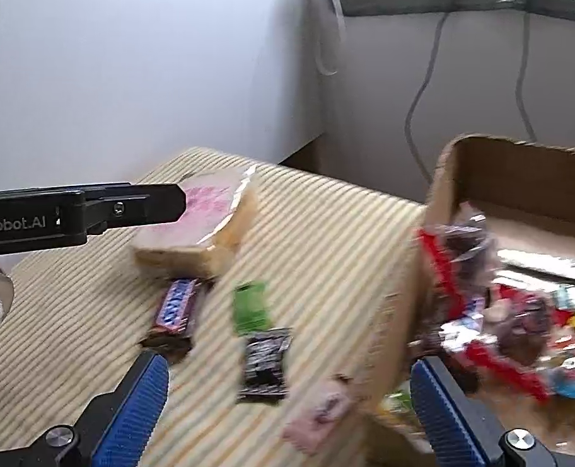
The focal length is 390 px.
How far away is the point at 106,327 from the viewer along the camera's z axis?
272mm

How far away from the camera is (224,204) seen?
306mm

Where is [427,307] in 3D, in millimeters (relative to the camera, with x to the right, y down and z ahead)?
(85, 44, 223)

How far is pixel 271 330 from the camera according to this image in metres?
0.247

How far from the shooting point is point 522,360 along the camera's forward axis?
6.78 inches

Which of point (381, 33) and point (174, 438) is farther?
point (381, 33)

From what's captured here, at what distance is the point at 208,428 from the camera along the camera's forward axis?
199 mm

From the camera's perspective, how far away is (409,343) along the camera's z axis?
209 mm

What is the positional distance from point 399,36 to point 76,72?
0.462 metres

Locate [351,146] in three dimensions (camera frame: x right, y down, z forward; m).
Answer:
(0.122, -0.167, 0.725)

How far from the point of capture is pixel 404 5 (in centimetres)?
50.3

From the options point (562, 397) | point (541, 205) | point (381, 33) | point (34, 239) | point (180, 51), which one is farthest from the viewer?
point (381, 33)

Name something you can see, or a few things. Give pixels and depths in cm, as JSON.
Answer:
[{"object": "brown chocolate bar", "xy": [176, 314], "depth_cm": 25.4}, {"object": "wrapped bread", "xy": [198, 227], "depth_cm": 29.5}]

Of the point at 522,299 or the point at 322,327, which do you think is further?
the point at 322,327

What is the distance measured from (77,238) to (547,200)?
0.338 m

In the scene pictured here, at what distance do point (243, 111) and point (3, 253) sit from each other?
0.528 meters

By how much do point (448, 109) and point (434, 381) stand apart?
0.550m

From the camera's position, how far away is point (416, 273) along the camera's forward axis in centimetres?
20.6
